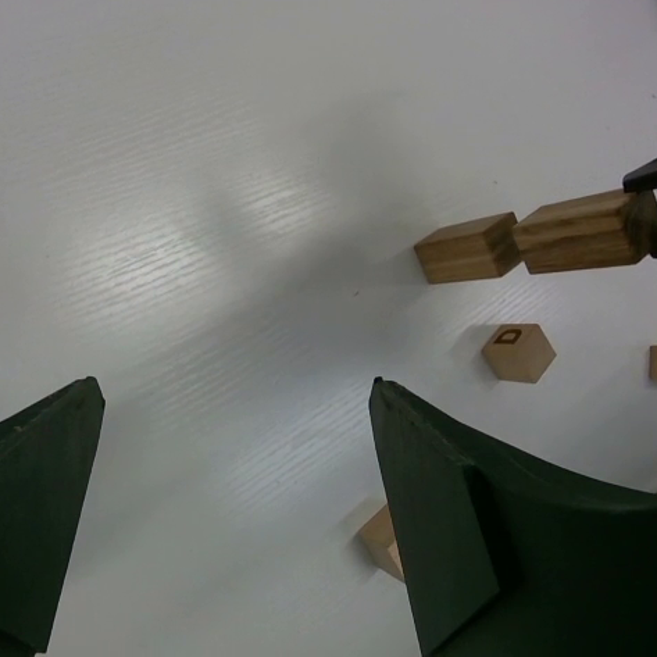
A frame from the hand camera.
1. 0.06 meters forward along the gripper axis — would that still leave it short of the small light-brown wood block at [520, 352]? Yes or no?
yes
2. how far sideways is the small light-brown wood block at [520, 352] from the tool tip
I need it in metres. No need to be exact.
right: 0.18
